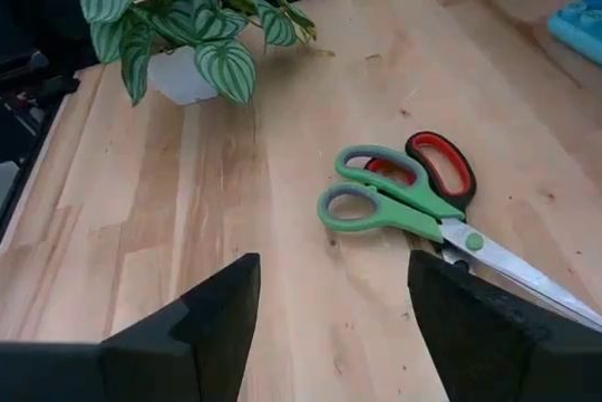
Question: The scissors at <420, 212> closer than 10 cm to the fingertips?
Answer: No.

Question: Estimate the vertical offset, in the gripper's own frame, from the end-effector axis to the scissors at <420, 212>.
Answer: Down 3.4 cm.

